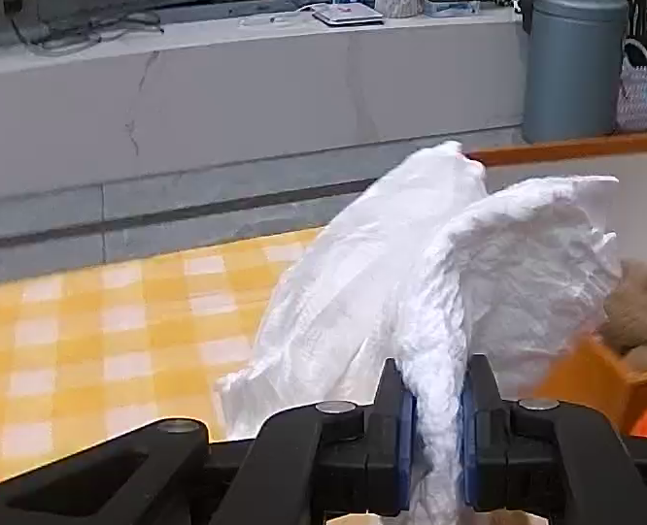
[request] Tell me which of point (x=475, y=85) and point (x=46, y=214) sits nearer to the lens.
[reply] Point (x=46, y=214).
[request] Estimate the camera's range to point (x=435, y=30).
[reply] 1.69 m.
[request] Estimate the real-world distance between point (x=118, y=238) and point (x=344, y=12).
[reply] 0.81 m.
[request] So how far away from us is point (x=206, y=115) in this picture?
[reply] 1.64 m.
